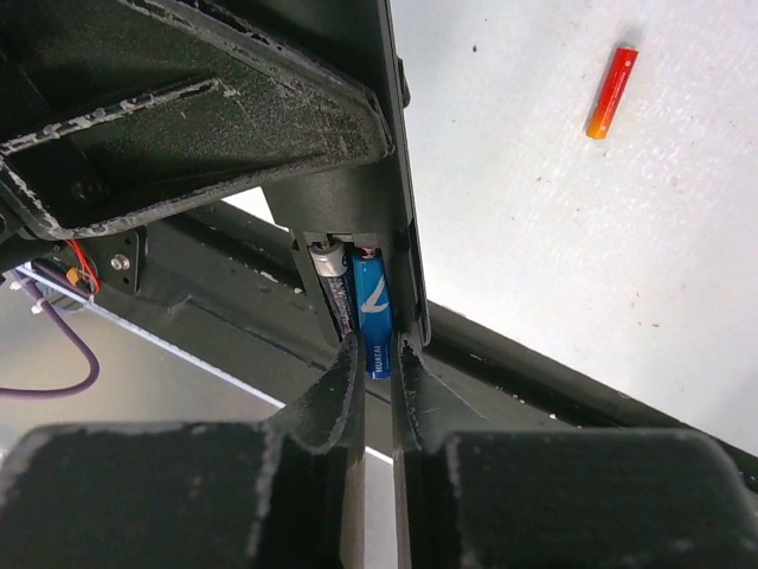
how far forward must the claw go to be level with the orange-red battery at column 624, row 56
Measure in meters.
0.147 m
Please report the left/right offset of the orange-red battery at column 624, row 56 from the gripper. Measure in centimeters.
11.9 cm to the right
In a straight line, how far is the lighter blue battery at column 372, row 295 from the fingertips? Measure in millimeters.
19 mm
